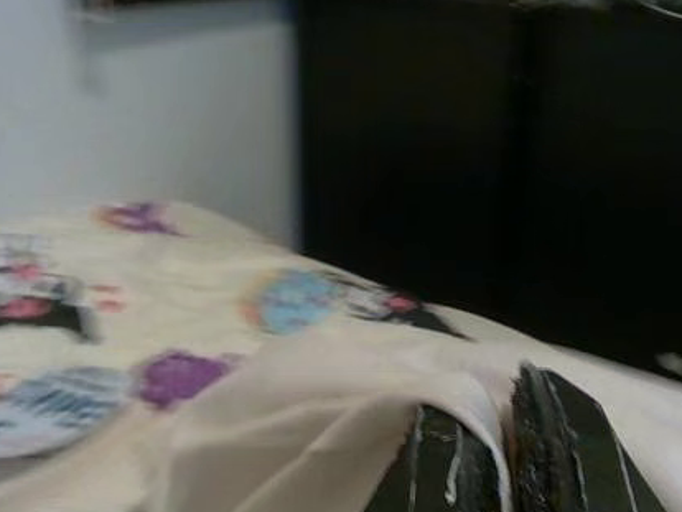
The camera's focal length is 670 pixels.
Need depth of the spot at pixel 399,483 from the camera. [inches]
That's 3.0 in.
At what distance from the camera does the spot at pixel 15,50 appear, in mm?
898 mm from the camera.
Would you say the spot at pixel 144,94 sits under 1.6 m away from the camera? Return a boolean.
true
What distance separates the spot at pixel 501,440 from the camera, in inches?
Estimated at 3.5 in.
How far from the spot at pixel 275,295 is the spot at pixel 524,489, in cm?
approx 78.3 cm
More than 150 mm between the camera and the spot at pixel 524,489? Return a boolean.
false
